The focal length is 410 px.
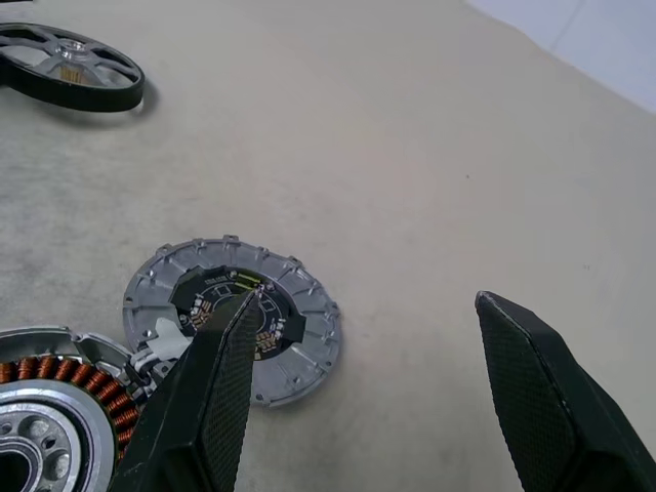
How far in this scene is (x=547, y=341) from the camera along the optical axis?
7.8cm

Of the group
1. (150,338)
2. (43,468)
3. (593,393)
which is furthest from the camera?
(150,338)

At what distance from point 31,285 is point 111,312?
35 mm

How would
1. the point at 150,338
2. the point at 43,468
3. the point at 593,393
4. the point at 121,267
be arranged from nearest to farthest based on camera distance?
the point at 593,393, the point at 43,468, the point at 150,338, the point at 121,267

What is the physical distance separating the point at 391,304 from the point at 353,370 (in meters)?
0.04

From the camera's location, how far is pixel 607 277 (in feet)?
0.85

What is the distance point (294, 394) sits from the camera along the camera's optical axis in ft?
0.48

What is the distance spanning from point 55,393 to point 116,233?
9.1 cm

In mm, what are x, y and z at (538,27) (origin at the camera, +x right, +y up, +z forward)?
(320, 321, 588)

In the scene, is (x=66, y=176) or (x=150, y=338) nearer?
(x=150, y=338)

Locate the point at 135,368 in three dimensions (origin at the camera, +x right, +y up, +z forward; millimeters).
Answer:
(-60, -40, 129)

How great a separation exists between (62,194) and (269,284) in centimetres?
11.8

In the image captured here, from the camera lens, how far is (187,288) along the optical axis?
161 millimetres

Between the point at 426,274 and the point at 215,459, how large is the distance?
0.17 metres

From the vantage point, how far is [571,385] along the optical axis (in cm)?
6.9

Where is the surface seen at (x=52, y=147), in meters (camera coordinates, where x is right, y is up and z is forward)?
(-0.149, 0.054, 0.223)

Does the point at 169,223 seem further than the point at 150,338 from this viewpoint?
Yes

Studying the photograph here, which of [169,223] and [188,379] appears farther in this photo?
[169,223]

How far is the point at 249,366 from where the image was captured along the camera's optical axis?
9.4 centimetres

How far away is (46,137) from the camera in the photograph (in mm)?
226

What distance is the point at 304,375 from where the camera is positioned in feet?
0.50

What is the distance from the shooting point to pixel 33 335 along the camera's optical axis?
0.13 m

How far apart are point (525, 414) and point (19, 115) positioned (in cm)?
28.6
